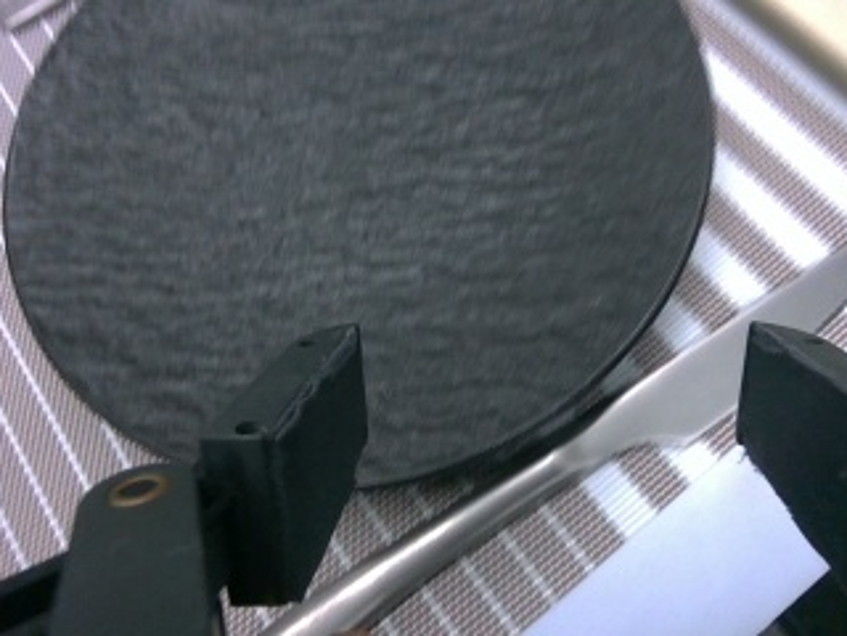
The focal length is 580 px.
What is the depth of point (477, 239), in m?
0.17
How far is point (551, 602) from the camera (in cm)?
15.6
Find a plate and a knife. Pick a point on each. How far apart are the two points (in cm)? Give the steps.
Plate: pixel (358, 200), depth: about 17.8 cm
Knife: pixel (636, 409), depth: about 16.8 cm
Gap in the image plane: about 10.5 cm
Depth gap = 17.8 - 16.8 = 1.0 cm
Distance = sqrt(gap in the image plane^2 + depth gap^2) = sqrt(10.5^2 + 1.0^2) = 10.5 cm
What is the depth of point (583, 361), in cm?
15.0
